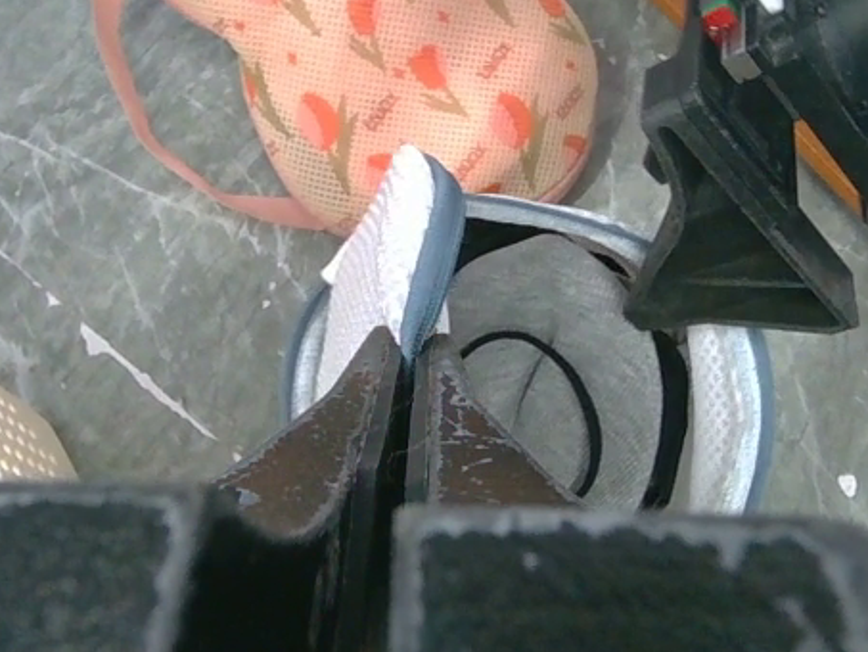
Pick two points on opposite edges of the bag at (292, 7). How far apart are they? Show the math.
Real span ~ 25.4 cm
Edges: (92, 7), (570, 7)
Span in the image = 570 - 92 = 478 px
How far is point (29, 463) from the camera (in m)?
0.341
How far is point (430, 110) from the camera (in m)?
0.434
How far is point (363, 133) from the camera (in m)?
0.430
